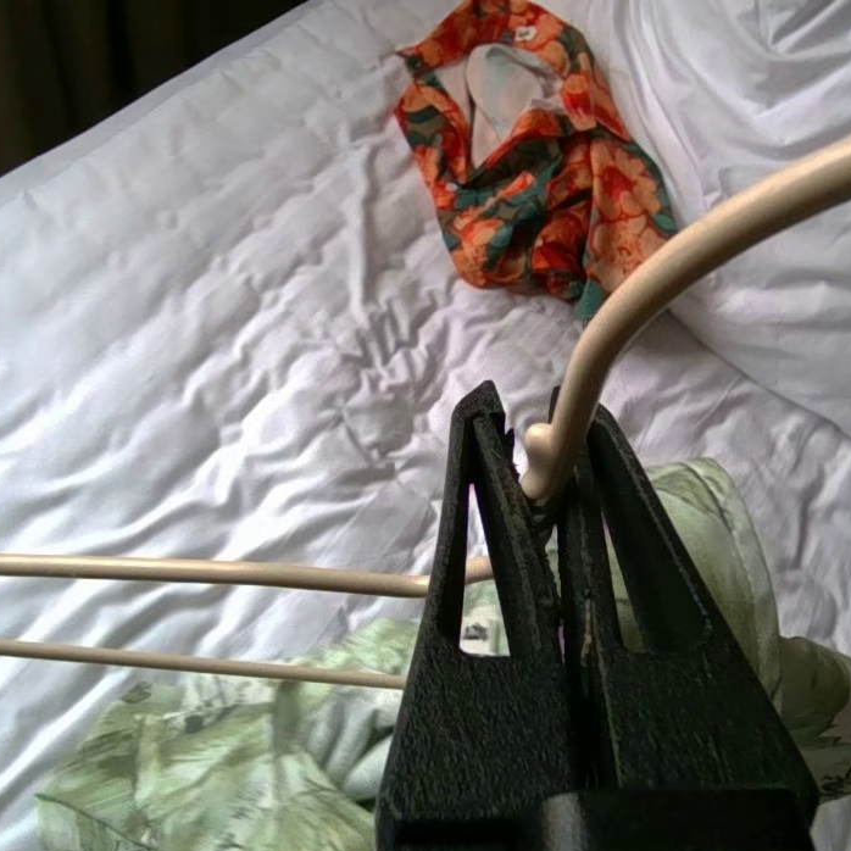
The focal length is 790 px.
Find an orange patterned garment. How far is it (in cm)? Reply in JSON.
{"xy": [540, 174], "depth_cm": 78.3}
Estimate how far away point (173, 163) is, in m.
0.792
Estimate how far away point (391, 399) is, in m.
0.738
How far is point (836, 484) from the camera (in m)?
0.818
